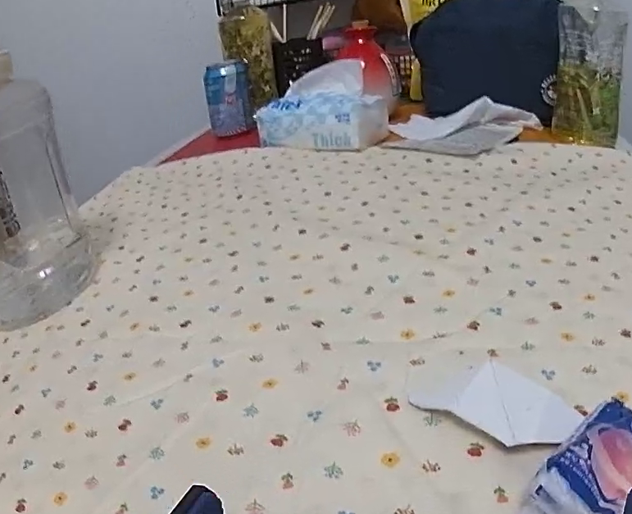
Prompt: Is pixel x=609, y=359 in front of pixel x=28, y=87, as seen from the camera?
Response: yes

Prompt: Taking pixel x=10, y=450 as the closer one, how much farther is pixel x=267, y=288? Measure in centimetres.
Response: Looks like 10.1 cm.

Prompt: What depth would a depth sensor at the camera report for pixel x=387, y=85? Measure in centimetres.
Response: Looks like 67.1 cm.

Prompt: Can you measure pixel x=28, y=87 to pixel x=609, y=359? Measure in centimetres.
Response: My estimate is 43.4 cm.

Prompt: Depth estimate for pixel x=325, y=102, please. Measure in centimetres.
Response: Its depth is about 57.8 cm.

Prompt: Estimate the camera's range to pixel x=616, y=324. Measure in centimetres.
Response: Maybe 25.5 cm.

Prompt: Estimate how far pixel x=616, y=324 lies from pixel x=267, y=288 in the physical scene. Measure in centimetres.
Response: They're about 22.4 cm apart.

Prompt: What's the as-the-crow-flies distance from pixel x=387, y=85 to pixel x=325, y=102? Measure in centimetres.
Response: I'd say 13.8 cm.

